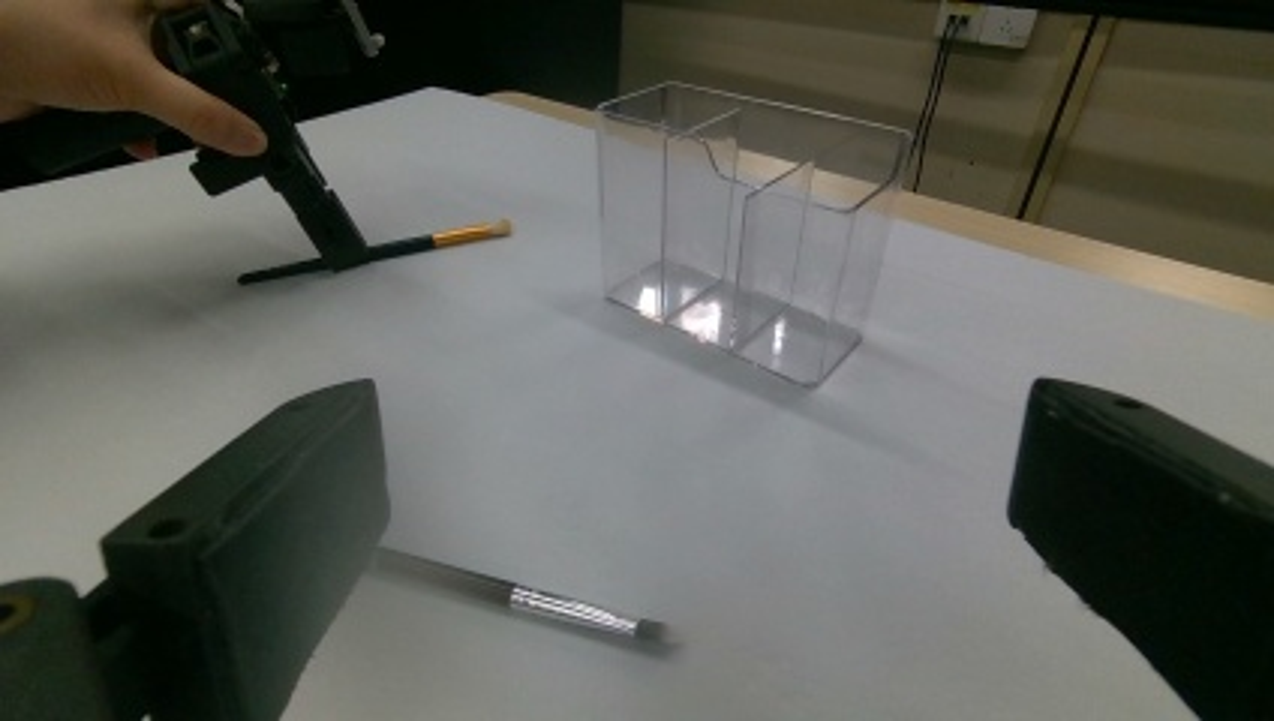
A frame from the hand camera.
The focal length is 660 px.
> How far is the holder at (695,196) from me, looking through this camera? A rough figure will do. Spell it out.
Twenty-eight centimetres
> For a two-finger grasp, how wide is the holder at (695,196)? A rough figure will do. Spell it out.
Thirteen centimetres
